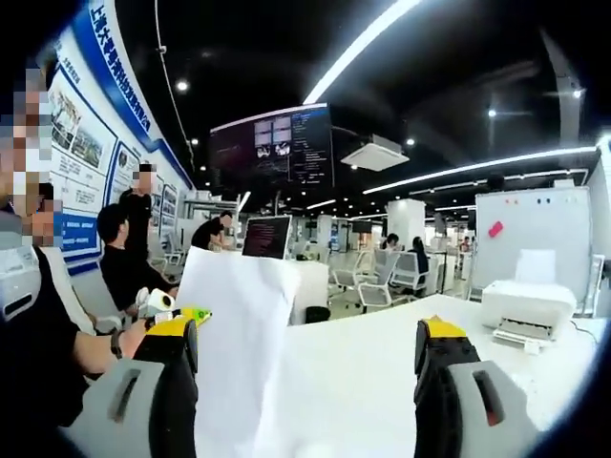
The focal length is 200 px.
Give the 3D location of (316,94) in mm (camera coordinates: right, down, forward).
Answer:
(111, -1468, 1794)

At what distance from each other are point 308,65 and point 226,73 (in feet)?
3.28

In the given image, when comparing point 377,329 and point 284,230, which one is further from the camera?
point 284,230

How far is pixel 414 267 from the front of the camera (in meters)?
2.59

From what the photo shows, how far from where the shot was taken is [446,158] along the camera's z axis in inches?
124.50

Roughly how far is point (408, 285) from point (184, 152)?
16.086 feet

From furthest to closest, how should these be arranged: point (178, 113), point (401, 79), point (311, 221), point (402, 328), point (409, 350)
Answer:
point (311, 221), point (178, 113), point (401, 79), point (402, 328), point (409, 350)

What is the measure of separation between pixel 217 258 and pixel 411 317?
0.74 meters

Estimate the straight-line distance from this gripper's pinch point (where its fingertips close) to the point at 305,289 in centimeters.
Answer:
207.8

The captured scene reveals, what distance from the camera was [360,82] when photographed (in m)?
1.87

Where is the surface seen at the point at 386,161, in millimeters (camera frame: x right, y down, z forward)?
(1468, -1287, 3330)

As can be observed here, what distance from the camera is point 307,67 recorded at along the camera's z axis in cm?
170.8

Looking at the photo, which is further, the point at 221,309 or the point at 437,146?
the point at 437,146

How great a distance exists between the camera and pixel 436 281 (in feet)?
10.01

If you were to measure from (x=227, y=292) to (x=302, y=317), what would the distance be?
2038 millimetres

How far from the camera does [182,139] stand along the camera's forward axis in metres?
3.00

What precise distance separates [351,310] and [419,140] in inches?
119.84

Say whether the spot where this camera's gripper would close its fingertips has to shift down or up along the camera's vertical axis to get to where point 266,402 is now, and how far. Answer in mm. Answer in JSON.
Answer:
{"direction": "down", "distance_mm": 146}

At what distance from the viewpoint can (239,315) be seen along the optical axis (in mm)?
235

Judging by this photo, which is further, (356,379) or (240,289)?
(356,379)

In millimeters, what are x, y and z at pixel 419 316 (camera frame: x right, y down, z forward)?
(460, 344, 671)

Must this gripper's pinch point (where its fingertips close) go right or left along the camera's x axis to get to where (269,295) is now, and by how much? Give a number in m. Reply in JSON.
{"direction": "left", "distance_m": 0.057}

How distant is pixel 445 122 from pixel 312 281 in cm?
301.4

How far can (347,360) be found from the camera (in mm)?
423

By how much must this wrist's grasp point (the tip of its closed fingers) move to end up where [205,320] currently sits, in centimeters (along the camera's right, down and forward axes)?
(-15.4, 7.0, 11.2)

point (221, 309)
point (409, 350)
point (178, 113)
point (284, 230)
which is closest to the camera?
point (221, 309)

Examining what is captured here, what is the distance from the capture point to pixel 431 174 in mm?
3848
